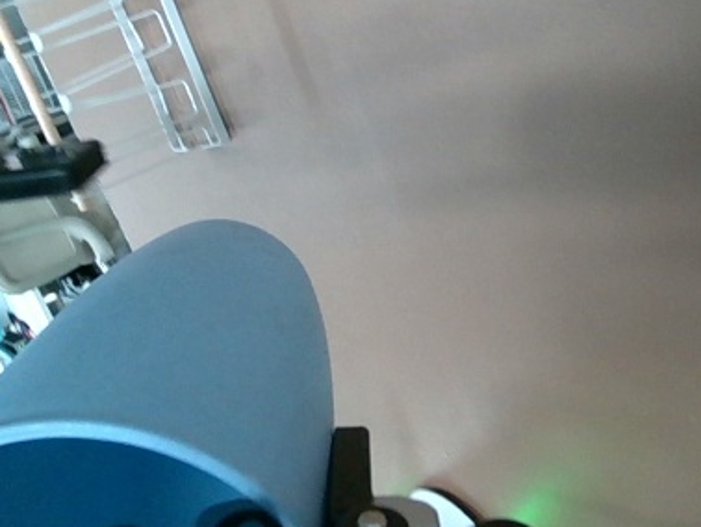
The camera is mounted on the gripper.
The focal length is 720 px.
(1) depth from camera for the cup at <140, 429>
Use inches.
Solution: Depth: 4.3in.
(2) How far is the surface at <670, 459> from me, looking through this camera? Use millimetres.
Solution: The camera is 577mm from the surface at <670, 459>.
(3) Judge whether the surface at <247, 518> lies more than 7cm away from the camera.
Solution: yes
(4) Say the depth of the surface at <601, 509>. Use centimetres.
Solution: It's 66.9cm away.
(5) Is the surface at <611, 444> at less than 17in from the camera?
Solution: no
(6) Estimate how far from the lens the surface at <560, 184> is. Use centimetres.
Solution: Roughly 52.8cm from the viewpoint.
